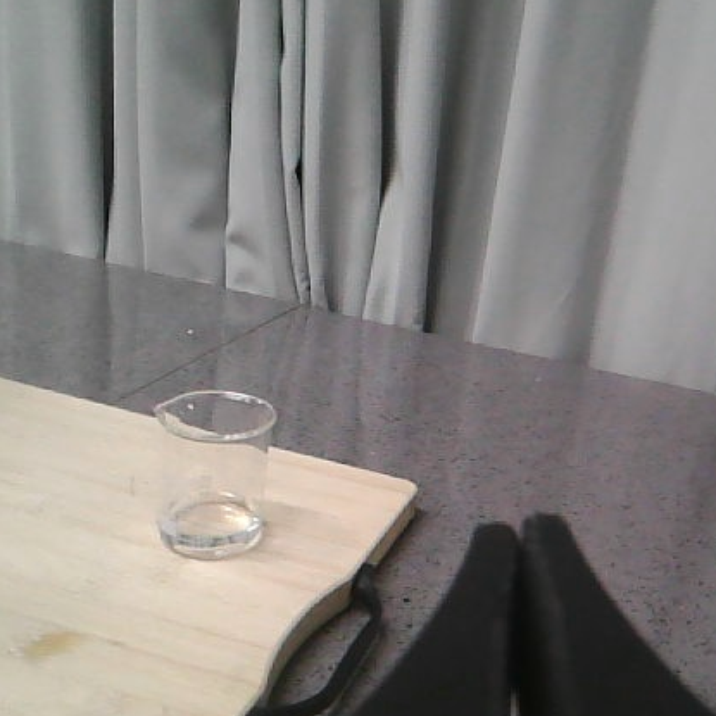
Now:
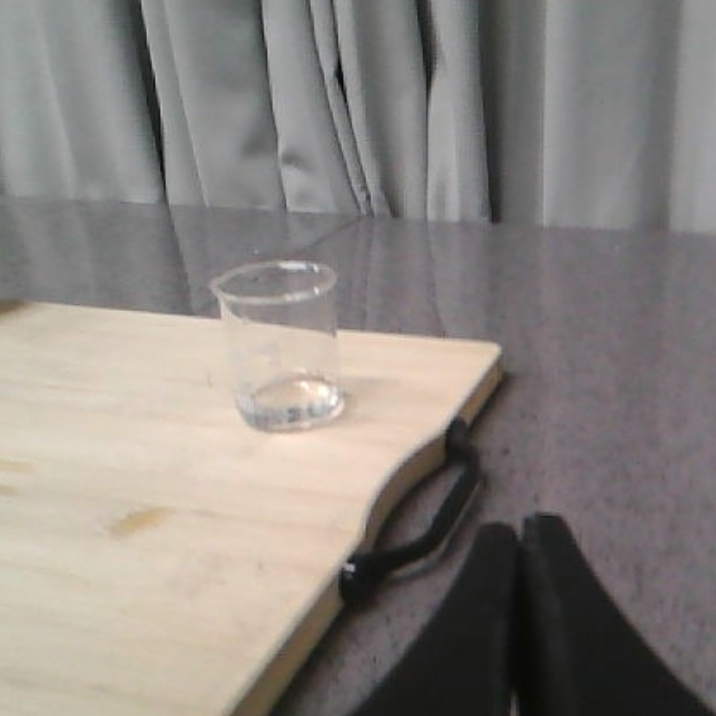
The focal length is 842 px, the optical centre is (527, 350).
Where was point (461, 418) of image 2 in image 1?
[370, 562]
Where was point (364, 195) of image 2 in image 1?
[305, 285]
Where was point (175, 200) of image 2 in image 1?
[113, 260]
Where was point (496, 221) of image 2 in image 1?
[428, 331]
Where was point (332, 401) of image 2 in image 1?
[251, 530]
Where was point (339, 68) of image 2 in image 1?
[299, 165]
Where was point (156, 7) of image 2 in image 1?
[130, 77]
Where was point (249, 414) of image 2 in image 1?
[169, 536]
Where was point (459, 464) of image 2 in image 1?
[362, 610]
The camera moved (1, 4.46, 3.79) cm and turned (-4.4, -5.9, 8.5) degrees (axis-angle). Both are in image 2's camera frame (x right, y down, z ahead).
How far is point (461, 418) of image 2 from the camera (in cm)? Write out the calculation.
In image 1: (370, 562)
Lens distortion: small
With the camera's turn undone = (370, 562) rotated by (4.4, 5.9, -8.5) degrees = (487, 506)
Parallax in y = 506 - 418 = 88 px
Pixels from centre = 506 - 350 = 156 px
Depth = (focal length * move down - pixels from centre * move ahead) / parallax = (842 * 4.46 - 156 * 3.79) / 88 = (3755.32 - 591.24) / 88 = 3164.08 / 88 = 36.0 cm
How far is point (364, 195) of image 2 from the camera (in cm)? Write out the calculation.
In image 1: (305, 285)
Lens distortion: small
With the camera's turn undone = (305, 285) rotated by (4.4, 5.9, -8.5) degrees = (382, 249)
Parallax in y = 249 - 195 = 54 px
Pixels from centre = 249 - 350 = -101 px
Depth = (focal length * move down - pixels from centre * move ahead) / parallax = (842 * 4.46 - (-101) * 3.79) / 54 = (3755.32 - (-382.79)) / 54 = 4138.11 / 54 = 76.6 cm
